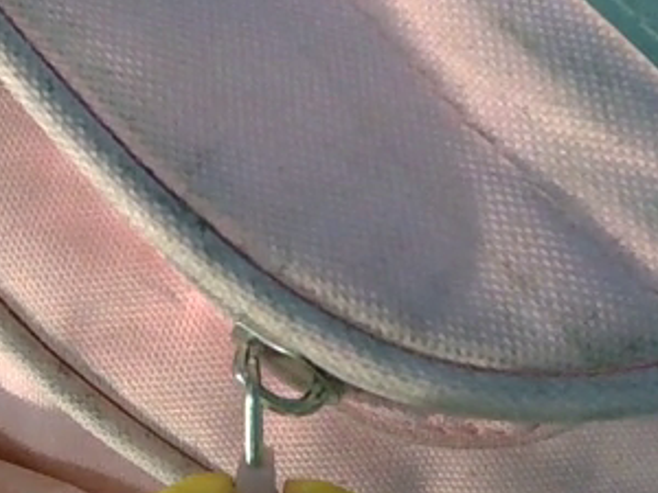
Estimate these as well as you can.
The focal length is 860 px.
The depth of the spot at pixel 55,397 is 4.5 inches.
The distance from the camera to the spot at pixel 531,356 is 3.7 inches.
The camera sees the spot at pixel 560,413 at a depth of 3.7 inches.
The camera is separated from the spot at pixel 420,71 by 3.8 inches.
